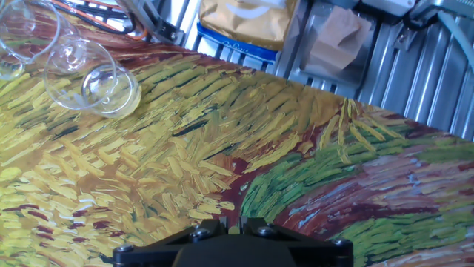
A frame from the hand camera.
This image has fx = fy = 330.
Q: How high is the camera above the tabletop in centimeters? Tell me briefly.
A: It's 53.4 centimeters up.
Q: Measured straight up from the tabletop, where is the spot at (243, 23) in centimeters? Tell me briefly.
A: It's 7.1 centimeters up.
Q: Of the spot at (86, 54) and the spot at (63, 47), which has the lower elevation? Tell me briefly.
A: It's the spot at (86, 54).
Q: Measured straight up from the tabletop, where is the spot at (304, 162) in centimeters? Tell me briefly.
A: It's 0.0 centimeters up.
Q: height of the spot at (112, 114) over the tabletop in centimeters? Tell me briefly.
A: It's 1.7 centimeters up.
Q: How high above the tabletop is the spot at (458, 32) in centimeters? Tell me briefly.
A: It's 1.6 centimeters up.
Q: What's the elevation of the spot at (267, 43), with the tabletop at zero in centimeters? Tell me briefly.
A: Its height is 6.2 centimeters.
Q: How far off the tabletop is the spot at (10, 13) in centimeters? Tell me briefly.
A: It's 2.9 centimeters up.
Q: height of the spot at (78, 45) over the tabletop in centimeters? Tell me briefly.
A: It's 2.9 centimeters up.
